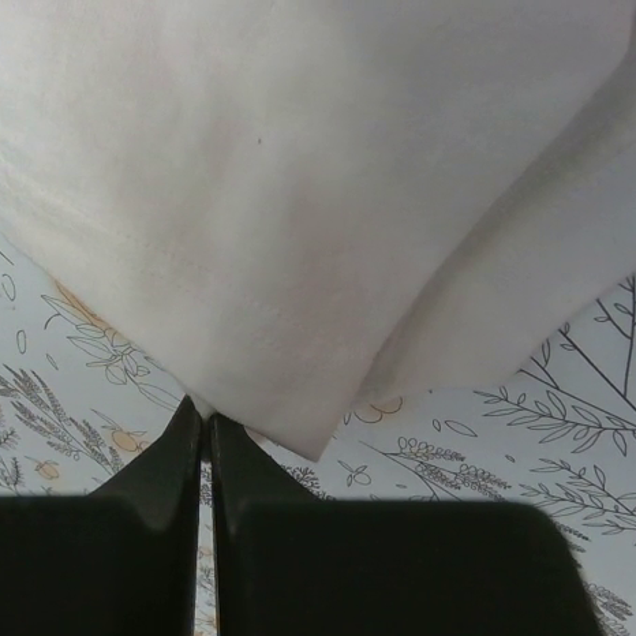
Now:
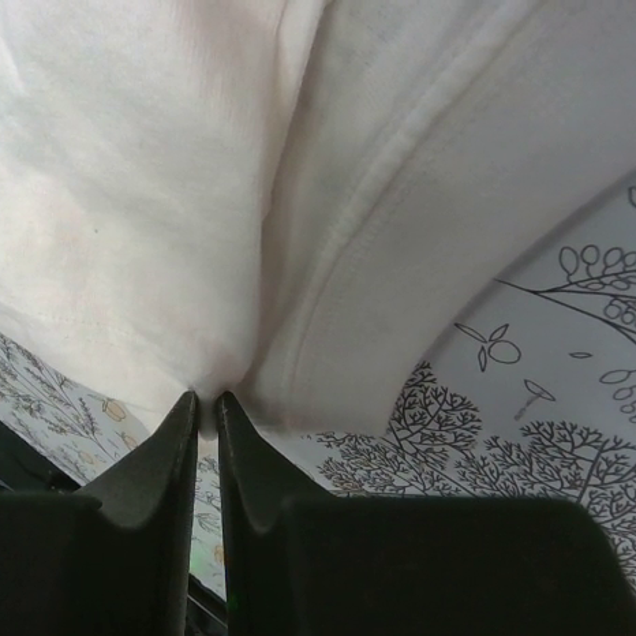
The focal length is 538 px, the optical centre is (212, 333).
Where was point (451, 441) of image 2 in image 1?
hidden
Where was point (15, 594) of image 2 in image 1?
on the gripper
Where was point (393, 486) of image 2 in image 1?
hidden
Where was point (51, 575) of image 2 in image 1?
on the gripper
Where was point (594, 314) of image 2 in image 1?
[410, 469]
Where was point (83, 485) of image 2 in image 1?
on the gripper
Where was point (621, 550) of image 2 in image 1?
on the gripper
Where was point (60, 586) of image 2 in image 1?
on the gripper
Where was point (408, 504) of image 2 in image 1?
on the gripper
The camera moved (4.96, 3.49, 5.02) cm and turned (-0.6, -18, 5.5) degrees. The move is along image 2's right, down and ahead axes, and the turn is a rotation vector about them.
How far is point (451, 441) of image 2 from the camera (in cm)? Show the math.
In image 1: hidden, so can't triangulate
Estimated depth ≈ 12.5 cm
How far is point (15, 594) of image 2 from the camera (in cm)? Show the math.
In image 1: it moves with the camera, so can't triangulate
Estimated depth ≈ 3.6 cm
